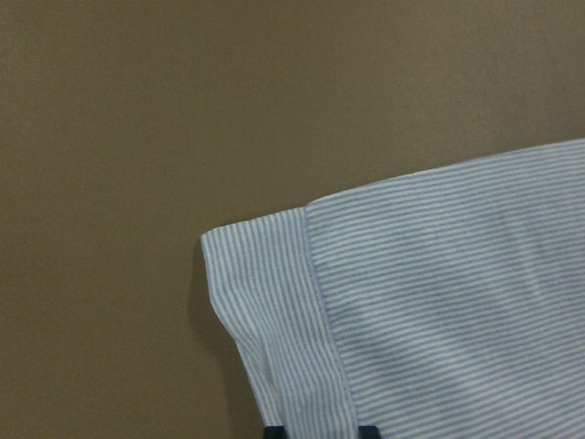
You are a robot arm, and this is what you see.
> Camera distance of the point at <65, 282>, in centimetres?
16.4
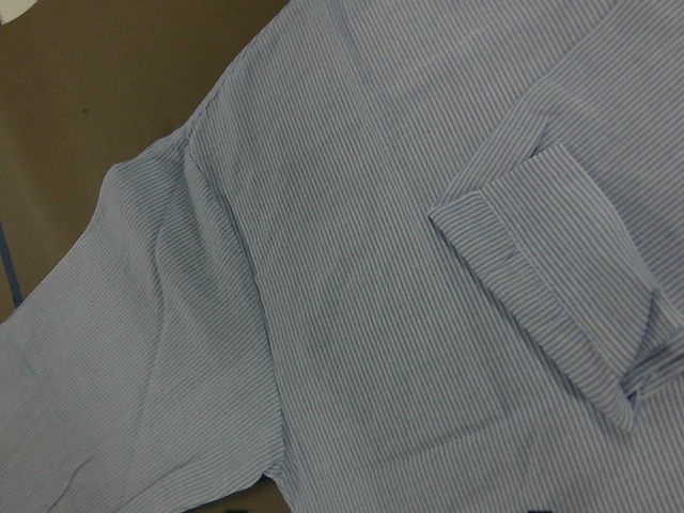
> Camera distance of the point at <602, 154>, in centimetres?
23.0
